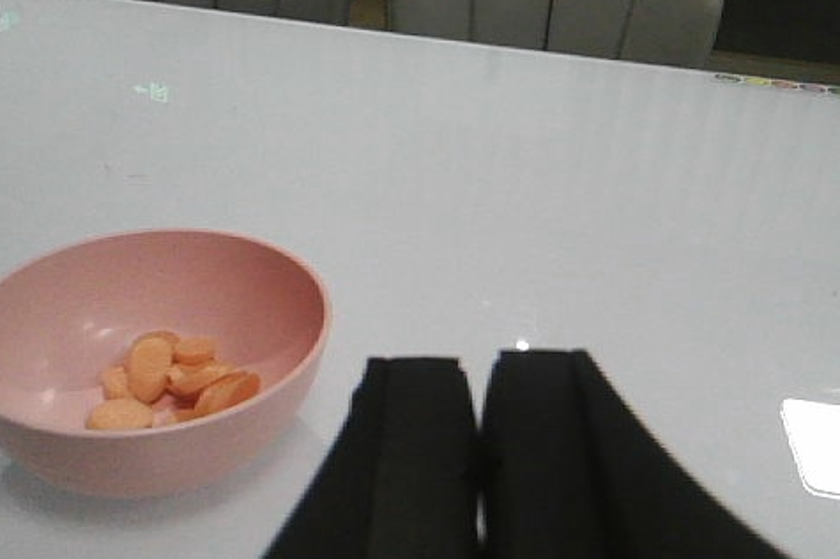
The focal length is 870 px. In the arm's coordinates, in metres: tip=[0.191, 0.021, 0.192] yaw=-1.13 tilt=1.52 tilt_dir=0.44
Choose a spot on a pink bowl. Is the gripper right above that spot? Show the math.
Pink bowl: at (32, 344)
Going straight down, the gripper lands: below the picture
Gap right in the picture ≈ -0.166 m
Gap up in the picture ≈ 0.196 m
Picture right, in the arm's axes = (cos(yaw), sin(yaw)) = (cos(-1.13), sin(-1.13)) = (0.427, -0.904)
Picture up, in the arm's axes = (-sin(yaw), cos(yaw)) = (0.904, 0.427)
Move = gap right × picture right + gap up × picture up = -0.166 × (0.427, -0.904) + 0.196 × (0.904, 0.427) = (0.106, 0.234) m
Target = tip + move = (0.191, 0.021) + (0.106, 0.234) = (0.297, 0.255) m
Distance to move = √(0.106² + 0.234²) = 0.257 m
Lined up (within 0.02 m)? 0.257 ≥ 0.02, so no
